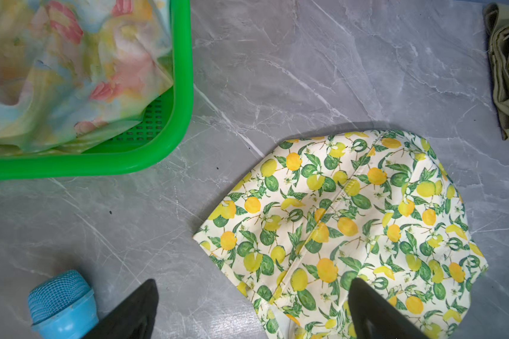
**Which side of the light-blue toy microphone @ (62,306) is its far side from the gripper, right or left, as the camera sees it?**
left

**With y pointing up, when moving the mouse from the light-blue toy microphone @ (62,306) to the pastel flowered skirt @ (68,78), is the vertical offset negative or positive?**
positive

**For the longest reach from an image edge to the light-blue toy microphone @ (62,306), should the arm enter from the left or right edge?**
right

